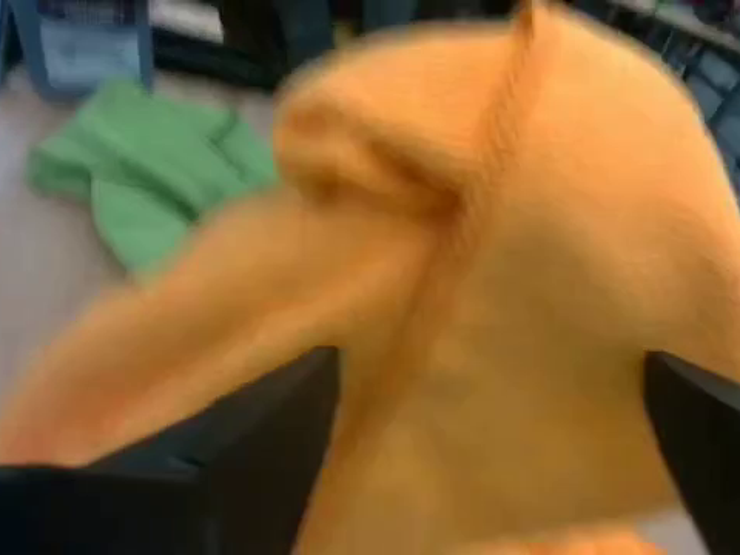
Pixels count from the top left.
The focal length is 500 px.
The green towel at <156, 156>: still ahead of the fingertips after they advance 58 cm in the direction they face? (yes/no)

no

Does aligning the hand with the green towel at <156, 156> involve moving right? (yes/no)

no

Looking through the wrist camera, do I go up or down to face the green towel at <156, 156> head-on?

up

